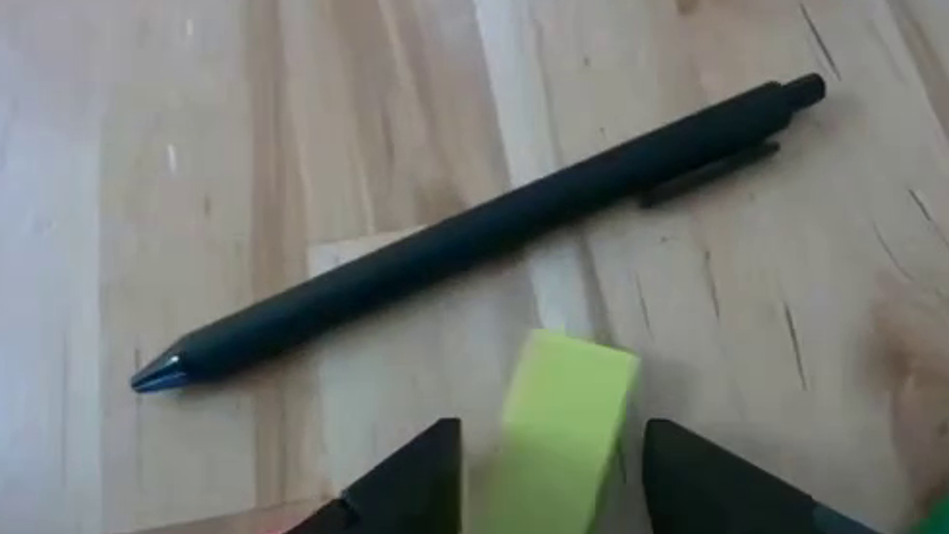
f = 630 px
Wrist camera view: which way, up or down, to aim the gripper at the black pen seen at (716,142)?

up

I'd like to know the vertical offset, gripper frame, from my fingers' line to the yellow-green eraser seen at (530,519). Answer in centimeters.

0.3 cm down

tcp to the black pen seen at (716,142) along the approach axis, how far
Answer in centimeters.

roughly 3.1 cm

Tell me the sideways offset of the black pen seen at (716,142) relative to the end effector. Answer in centimeters.

3.1 cm right

